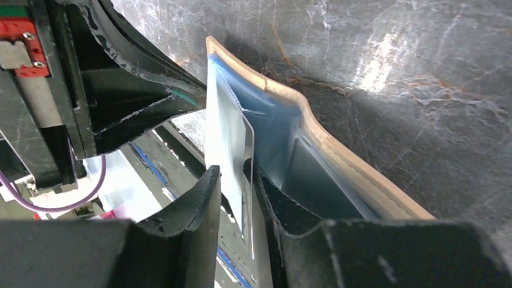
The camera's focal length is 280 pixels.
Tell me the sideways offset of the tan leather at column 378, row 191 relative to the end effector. right 5.5 cm
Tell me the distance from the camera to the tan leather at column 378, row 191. 10.6 cm
